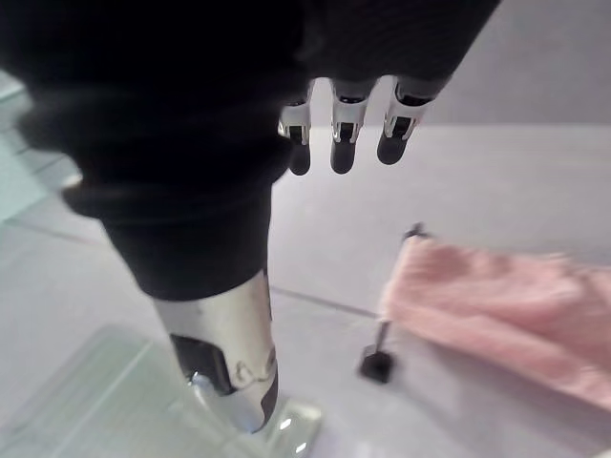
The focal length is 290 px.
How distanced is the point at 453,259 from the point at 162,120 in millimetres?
673

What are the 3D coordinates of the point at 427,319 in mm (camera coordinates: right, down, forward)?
(225, 140, 503)

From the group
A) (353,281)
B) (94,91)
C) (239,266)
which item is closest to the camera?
(94,91)

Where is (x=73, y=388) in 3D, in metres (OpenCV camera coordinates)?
(-0.522, 0.346, 0.655)

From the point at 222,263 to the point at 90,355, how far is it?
0.878 meters

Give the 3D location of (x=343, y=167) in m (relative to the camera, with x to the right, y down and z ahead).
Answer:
(0.027, -0.044, 0.176)

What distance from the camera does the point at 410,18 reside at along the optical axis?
0.194 feet

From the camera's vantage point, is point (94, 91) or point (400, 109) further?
point (400, 109)

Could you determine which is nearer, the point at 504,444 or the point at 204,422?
the point at 504,444

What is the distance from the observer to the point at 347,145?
6.48 inches

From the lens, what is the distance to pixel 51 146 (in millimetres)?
52

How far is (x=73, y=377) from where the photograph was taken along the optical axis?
67.8cm

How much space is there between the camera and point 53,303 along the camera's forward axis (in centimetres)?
89.7

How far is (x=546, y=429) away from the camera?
413 mm

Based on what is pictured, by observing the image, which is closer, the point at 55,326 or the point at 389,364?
the point at 389,364

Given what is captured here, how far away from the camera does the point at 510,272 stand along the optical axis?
1.797 ft

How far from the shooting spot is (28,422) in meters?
0.613

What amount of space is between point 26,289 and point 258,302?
4.344 feet

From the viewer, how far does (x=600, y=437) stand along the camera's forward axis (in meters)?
0.390

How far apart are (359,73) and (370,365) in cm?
55.3

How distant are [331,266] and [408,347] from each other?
0.275 meters

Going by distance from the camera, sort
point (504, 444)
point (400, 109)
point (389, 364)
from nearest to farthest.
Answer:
1. point (400, 109)
2. point (504, 444)
3. point (389, 364)

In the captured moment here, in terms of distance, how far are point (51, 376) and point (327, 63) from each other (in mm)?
961
